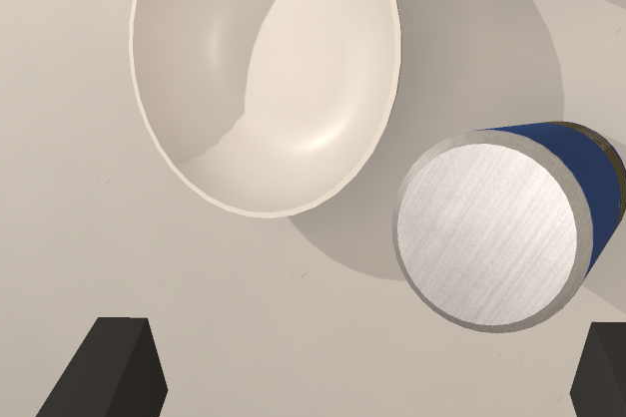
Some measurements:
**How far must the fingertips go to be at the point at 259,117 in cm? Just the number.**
27.1

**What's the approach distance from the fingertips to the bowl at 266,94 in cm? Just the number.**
25.6

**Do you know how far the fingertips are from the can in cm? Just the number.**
8.5

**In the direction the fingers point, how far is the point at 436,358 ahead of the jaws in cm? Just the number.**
15.5

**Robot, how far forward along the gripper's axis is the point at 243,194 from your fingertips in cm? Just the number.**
21.1

